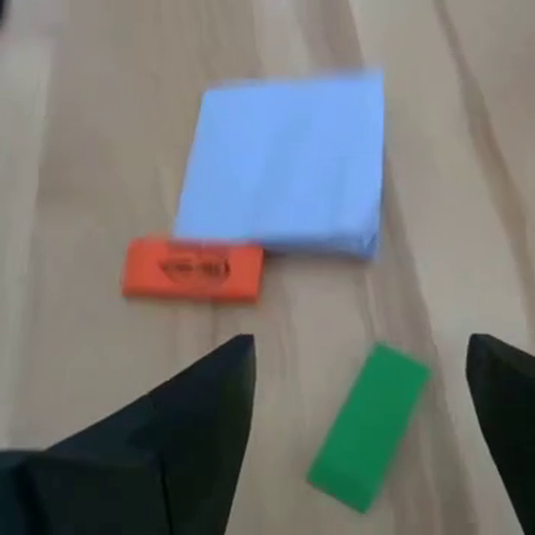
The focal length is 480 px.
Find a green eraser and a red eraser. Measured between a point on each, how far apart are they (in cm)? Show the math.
Green eraser: pixel (367, 424), depth ~ 14.7 cm
Red eraser: pixel (193, 271), depth ~ 16.8 cm
Difference across the image ~ 7.5 cm
Depth difference = 16.8 - 14.7 = 2.1 cm
Straight-line distance = sqrt(difference across the image**2 + depth difference**2) = sqrt(7.5**2 + 2.1**2) = 7.8 cm
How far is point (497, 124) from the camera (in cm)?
20.3
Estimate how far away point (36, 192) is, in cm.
18.6
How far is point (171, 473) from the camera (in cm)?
6.1
